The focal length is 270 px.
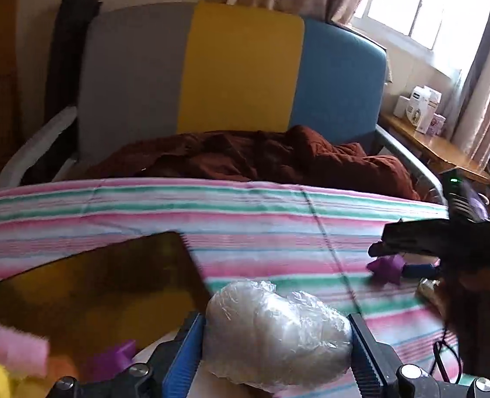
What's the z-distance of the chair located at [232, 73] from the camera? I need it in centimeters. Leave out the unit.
81.9

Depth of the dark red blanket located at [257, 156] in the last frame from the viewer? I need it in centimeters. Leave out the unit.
76.4

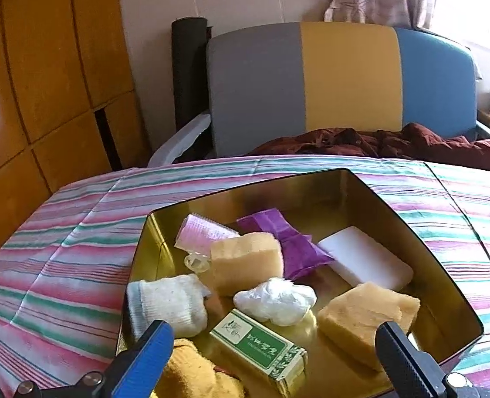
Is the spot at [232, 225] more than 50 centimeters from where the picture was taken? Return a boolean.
False

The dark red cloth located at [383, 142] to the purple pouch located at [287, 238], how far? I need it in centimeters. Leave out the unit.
70.8

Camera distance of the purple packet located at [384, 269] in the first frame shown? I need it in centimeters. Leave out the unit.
30.5

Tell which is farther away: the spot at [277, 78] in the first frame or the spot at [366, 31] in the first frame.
spot at [366, 31] in the first frame

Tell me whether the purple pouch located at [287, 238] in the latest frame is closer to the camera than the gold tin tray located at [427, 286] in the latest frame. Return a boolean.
False

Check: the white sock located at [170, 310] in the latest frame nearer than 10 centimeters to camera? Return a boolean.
False

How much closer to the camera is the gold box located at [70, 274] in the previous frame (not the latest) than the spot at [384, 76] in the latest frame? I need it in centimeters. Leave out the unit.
62.0

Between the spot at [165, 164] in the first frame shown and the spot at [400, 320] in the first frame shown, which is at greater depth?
spot at [165, 164] in the first frame shown

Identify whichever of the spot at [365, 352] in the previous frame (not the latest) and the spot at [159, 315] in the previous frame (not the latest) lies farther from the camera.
spot at [159, 315] in the previous frame (not the latest)

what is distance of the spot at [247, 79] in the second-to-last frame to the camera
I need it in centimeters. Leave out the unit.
83.3

